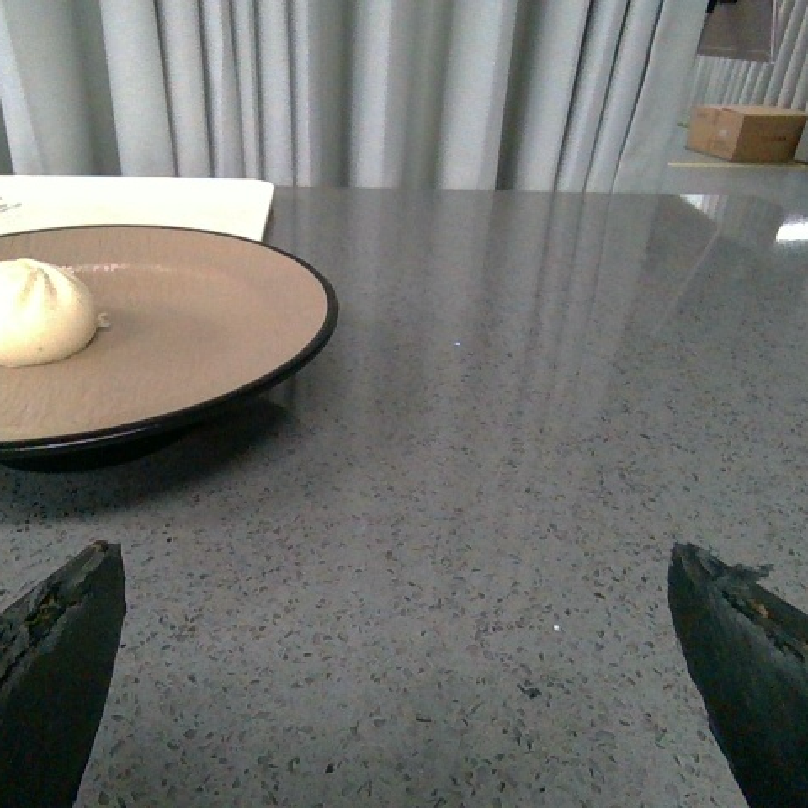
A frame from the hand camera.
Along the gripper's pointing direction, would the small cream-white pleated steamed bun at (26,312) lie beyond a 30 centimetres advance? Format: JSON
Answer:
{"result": false}
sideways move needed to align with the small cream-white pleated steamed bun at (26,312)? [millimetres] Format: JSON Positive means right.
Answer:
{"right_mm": -131}
